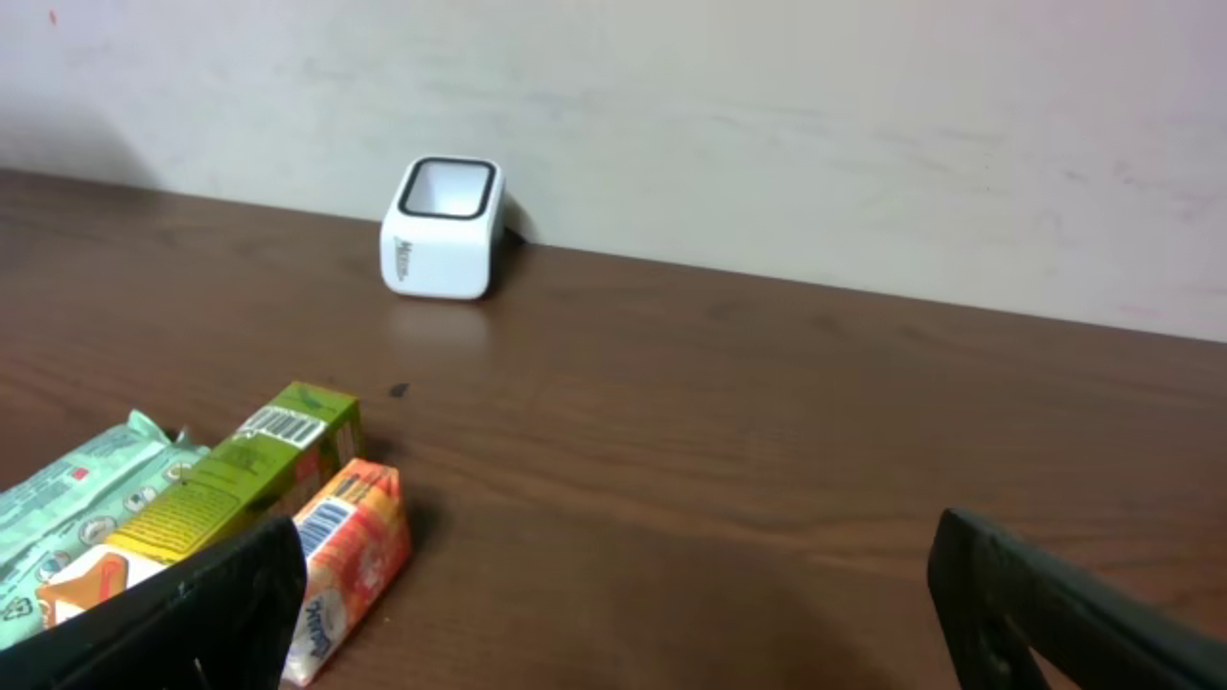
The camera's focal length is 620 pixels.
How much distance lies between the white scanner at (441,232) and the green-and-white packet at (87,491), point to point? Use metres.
Somewhere around 0.281 m.
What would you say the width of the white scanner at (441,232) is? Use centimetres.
Just about 9.2 cm.
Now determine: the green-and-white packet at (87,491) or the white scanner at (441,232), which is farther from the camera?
My answer is the white scanner.
